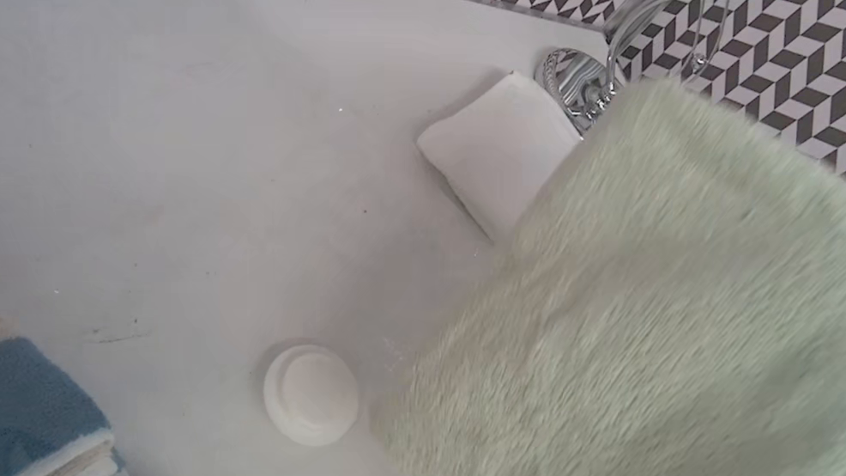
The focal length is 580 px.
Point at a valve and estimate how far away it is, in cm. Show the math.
Pixel: (311, 391)
Opposite edges: (268, 369), (354, 421)
Apparent size = √((354 − 268)² + (421 − 369)²) = 100 px
Actual size ≈ 5.9 cm
Depth = focal length × actual size ÷ apparent size = 580 × 5.9 ÷ 100 = 34.2 cm
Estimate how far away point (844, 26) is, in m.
0.628
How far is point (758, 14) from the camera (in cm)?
68.9
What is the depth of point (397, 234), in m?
0.429
